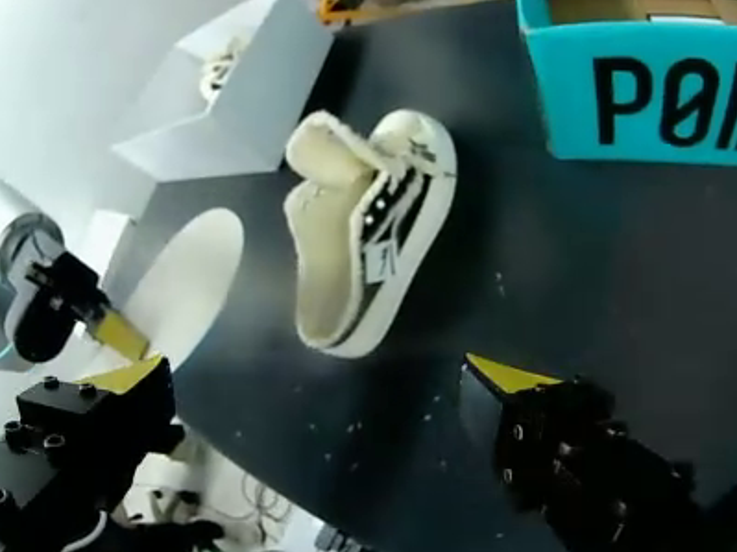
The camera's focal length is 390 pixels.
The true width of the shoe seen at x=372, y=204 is fourteen centimetres.
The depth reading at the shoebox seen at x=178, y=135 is fifty-five centimetres.
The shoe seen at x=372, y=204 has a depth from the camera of thirty-one centimetres.
